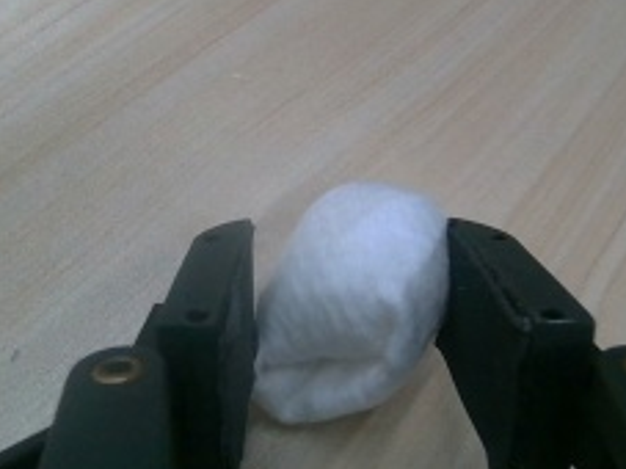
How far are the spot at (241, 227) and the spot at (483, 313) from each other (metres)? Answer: Roughly 0.039 m.
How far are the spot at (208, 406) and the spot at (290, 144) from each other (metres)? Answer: Roughly 0.081 m.
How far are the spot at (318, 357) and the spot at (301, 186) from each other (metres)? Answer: Roughly 0.053 m.
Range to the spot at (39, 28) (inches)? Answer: Roughly 5.6 in.
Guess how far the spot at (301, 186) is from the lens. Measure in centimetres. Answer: Roughly 13.6 cm.
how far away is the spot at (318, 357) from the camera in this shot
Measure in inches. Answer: Roughly 3.6 in.
